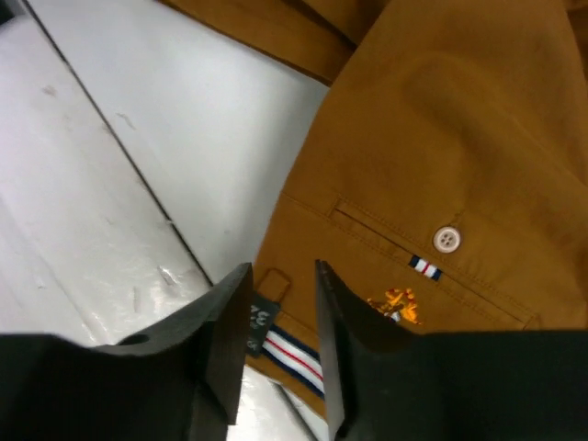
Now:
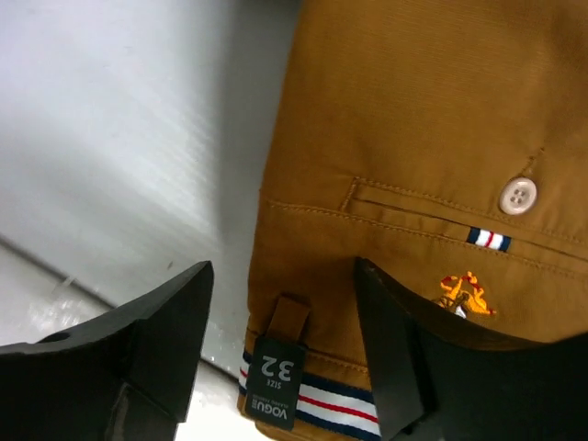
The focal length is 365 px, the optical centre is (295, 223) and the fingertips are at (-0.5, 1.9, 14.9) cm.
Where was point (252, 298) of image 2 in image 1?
[256, 262]
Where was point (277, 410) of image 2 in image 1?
[250, 343]
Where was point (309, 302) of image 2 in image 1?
[289, 278]
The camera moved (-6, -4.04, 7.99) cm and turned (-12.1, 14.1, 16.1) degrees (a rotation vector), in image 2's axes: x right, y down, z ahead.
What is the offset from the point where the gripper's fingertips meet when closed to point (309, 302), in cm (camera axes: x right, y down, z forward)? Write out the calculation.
Same point in image 1: (289, 278)
Lens distortion: small
Corrected for the turn = (289, 278) rotated by (12.1, -14.1, -16.1) degrees = (203, 214)
Shift in x = 203 − 309 = -106 px
Pixels from centre = 203 − 295 = -92 px
Depth = (focal length × move right − pixels from centre × move ahead) / shift = (365 × (-6) − (-92) × 7.99) / (-106) = (-2190 − (-735.08)) / (-106) = -1454.92 / (-106) = 13.7 cm
Right of the camera = (x − centre x) × depth / focal length = (309 − 295) × 13.7 / 365 = 0.5 cm
Down from the camera = (y − centre y) × depth / focal length = (302 − 223) × 13.7 / 365 = 3.0 cm
Offset = (right, down, depth) − fingertips = (0.5, 3.0, 13.7) − (-0.5, 1.9, 14.9) = (1.0, 1.1, -1.2) cm
If I closed now, would that point be between the fingertips? yes
